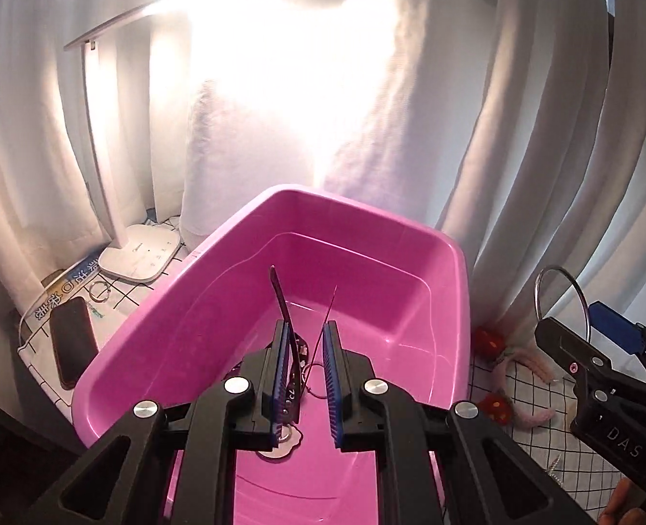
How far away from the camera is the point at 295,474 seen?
272 mm

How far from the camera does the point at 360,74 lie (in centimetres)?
27.1

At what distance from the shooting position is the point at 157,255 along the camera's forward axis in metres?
0.464

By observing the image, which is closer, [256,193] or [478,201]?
[478,201]

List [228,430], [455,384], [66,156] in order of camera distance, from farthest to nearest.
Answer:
[66,156]
[455,384]
[228,430]

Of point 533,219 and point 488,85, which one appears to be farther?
point 533,219

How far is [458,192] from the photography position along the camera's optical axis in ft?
1.008

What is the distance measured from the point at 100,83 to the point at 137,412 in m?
0.475

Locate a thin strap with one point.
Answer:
(282, 304)

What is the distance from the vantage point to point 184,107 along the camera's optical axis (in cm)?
40.3

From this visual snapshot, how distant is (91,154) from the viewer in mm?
326

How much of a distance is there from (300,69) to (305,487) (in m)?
0.503

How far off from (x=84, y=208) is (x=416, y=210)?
51.6cm

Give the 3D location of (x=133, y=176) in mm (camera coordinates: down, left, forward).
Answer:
(-170, 373, 483)

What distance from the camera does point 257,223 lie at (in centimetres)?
32.9

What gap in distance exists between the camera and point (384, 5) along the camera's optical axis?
0.208 m

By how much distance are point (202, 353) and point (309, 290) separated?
199 mm

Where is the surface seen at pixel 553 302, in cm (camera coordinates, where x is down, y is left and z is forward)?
(6.3, -34.9, 34.5)
